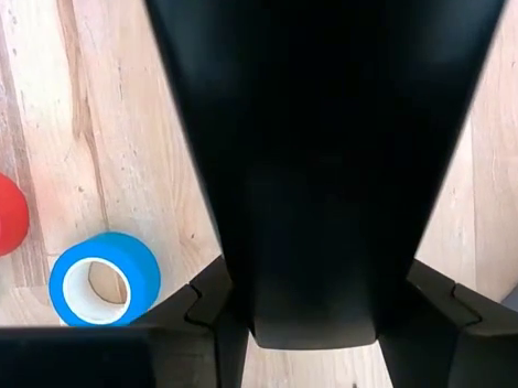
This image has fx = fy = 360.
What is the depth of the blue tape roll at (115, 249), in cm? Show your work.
Actual size ≈ 6.4 cm
Opposite edges: (50, 279), (159, 279)
Apparent size = 159 - 50 = 109 px
Depth = focal length * actual size / apparent size = 360 * 6.4 / 109 = 21.1 cm
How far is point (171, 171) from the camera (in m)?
0.228
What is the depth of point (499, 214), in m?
0.218
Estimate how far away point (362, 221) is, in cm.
6.0
